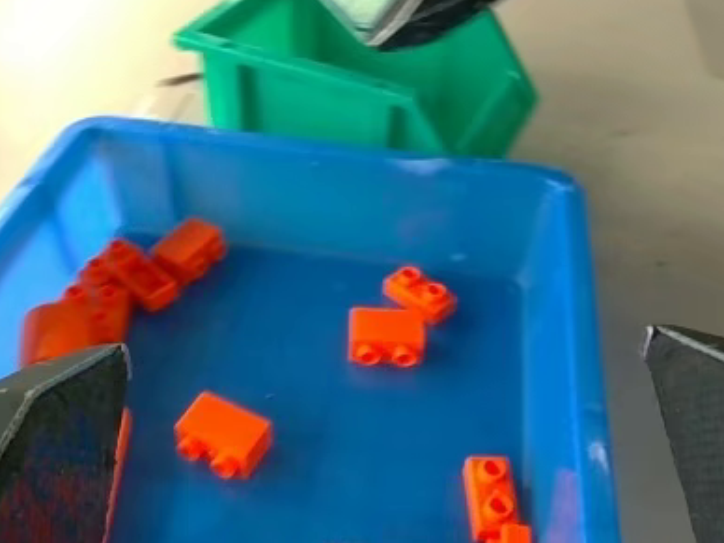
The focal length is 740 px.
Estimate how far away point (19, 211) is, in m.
0.29
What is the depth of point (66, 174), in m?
0.32
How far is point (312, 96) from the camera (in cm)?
34.5
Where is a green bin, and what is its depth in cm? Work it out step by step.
Position in the image: (286, 84)
Edge pixels: (174, 38), (529, 80)
Span in pixels = √((529 − 174)² + (80 − 38)²) = 357 px
Real span ≈ 18.1 cm
Distance = focal length × real span / span in pixels = 740 × 18.1 / 357 = 37.5 cm
